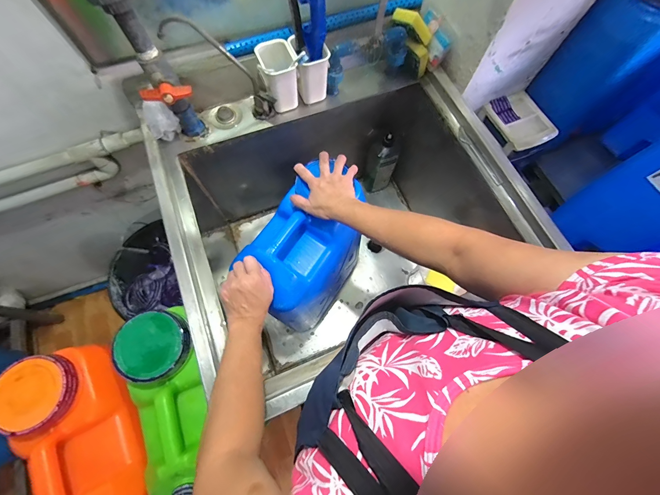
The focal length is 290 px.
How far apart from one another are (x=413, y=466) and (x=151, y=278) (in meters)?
0.990

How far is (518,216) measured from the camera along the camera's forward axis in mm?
611

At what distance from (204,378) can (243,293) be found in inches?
5.85

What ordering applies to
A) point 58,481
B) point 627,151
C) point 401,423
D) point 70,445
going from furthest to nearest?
point 627,151
point 70,445
point 58,481
point 401,423

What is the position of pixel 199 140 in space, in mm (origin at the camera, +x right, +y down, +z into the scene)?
(-295, -243, 656)

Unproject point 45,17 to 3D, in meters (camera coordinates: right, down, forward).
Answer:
(-0.496, -0.401, 0.506)

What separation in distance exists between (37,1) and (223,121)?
0.329 metres

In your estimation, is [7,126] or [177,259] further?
[7,126]

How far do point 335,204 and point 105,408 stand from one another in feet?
1.881

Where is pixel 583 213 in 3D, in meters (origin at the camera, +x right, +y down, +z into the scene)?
(0.617, -0.082, 0.708)

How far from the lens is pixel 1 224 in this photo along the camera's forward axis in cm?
88.7

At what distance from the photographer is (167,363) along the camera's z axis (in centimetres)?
50.1

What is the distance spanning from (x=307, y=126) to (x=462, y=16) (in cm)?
55.2

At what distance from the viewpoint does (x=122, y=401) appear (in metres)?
0.566

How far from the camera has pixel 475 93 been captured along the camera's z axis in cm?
74.2

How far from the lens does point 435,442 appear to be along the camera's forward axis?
0.187 m

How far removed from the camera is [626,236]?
2.138ft

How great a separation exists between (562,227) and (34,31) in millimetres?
1215

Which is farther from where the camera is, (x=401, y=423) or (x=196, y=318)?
(x=196, y=318)

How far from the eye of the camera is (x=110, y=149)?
0.745 metres

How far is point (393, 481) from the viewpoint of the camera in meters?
0.180

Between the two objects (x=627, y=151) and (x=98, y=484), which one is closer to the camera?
(x=98, y=484)

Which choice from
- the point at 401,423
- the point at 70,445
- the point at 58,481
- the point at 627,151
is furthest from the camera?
the point at 627,151
